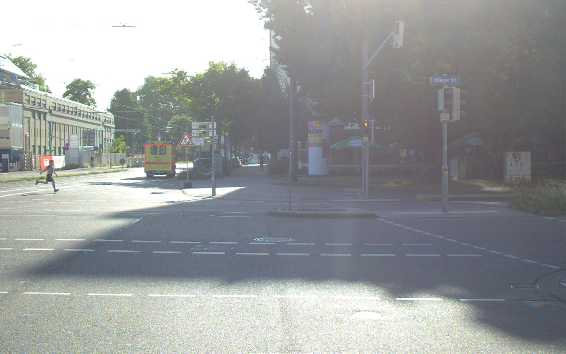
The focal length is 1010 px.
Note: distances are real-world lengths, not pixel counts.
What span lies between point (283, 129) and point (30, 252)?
186ft

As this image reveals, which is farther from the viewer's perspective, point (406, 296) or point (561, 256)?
point (561, 256)

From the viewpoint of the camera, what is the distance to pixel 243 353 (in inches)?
324

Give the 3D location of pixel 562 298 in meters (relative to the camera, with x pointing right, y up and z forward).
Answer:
(3.27, -1.44, 11.73)

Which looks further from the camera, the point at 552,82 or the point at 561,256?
the point at 552,82

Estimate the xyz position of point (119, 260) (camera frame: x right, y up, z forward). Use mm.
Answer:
(-2421, -1299, 15149)

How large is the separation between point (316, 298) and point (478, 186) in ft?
117

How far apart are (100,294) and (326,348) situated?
3936 millimetres

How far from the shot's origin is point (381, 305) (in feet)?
36.2

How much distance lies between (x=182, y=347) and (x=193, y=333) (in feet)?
2.15

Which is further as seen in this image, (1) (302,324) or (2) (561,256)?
(2) (561,256)

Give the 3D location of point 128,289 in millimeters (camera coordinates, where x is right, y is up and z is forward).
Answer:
(-1814, -1374, 12019)

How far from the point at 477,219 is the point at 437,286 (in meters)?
11.0

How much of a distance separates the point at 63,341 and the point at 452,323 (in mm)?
3795

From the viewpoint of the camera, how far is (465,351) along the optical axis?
8.47 meters

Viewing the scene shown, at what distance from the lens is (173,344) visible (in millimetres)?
8561

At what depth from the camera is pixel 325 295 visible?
11.8 meters

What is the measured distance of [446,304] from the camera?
11.3 meters

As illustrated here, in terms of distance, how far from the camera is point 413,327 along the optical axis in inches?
378

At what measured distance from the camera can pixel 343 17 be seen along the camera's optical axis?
4592cm

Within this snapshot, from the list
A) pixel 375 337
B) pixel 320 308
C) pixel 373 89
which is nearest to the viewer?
pixel 375 337

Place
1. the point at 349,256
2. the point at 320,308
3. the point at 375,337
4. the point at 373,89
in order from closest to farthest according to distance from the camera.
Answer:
1. the point at 375,337
2. the point at 320,308
3. the point at 349,256
4. the point at 373,89

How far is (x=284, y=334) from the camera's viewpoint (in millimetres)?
9145
